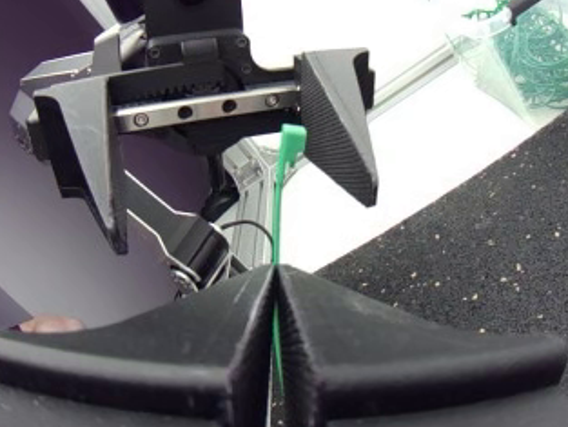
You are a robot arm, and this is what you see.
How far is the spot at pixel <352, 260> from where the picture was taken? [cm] Looks like 51.7 cm.
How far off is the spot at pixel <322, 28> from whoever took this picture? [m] Roughly 0.742 m.
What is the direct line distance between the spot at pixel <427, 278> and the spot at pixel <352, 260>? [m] My estimate is 0.120 m.
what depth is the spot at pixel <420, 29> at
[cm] Approximately 73.7 cm.
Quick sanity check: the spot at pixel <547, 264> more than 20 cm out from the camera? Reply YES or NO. YES
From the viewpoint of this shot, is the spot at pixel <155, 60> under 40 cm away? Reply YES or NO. YES
